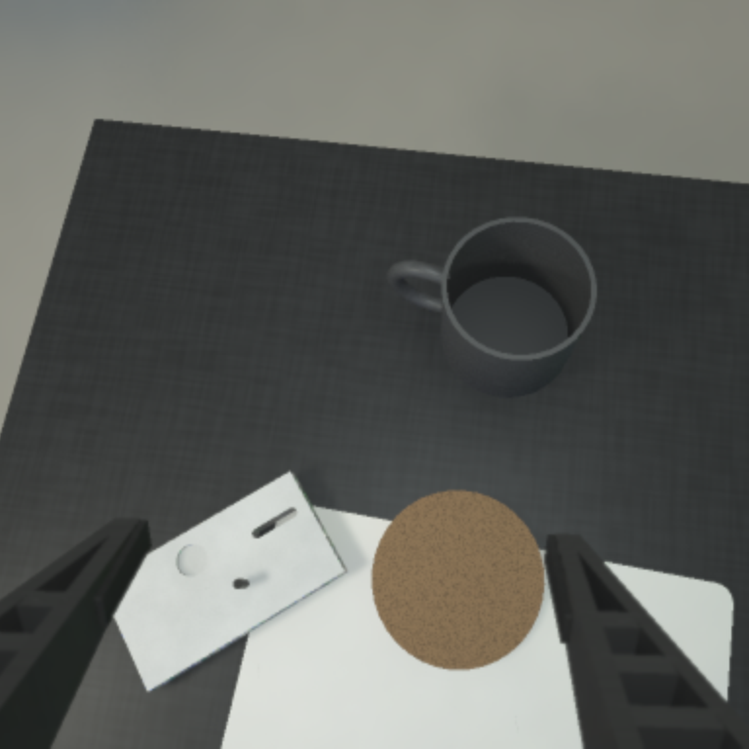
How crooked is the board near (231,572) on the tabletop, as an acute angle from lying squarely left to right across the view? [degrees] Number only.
30
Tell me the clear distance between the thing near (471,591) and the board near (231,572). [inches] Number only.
0.6
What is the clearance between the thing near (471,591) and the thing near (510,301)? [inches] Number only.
2.5
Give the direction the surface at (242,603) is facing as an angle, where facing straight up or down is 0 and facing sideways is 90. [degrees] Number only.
0
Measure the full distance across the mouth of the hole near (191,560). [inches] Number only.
0.7
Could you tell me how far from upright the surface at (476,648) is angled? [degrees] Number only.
90
